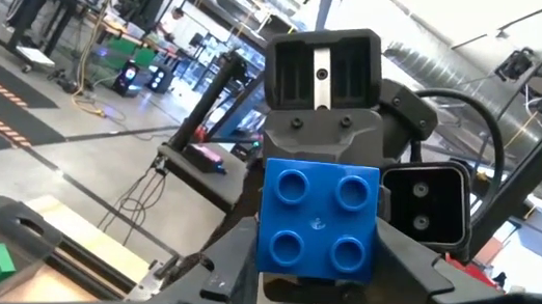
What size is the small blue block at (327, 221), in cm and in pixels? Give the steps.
Physical span ≈ 3.2 cm
Edges: (259, 215), (375, 226)
Span in the image = sqrt((375 - 259)^2 + (226 - 215)^2) = 117 px
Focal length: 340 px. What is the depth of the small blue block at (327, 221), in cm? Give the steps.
Distance from the camera = focal length * physical span / span in the image = 340 * 3.2 / 117 = 9.3 cm
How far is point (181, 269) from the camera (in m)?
0.78
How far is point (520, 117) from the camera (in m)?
3.09
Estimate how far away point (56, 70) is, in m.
4.01
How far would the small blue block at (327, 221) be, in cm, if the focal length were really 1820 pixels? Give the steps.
Distance from the camera = focal length * physical span / span in the image = 1820 * 3.2 / 117 = 49.8 cm
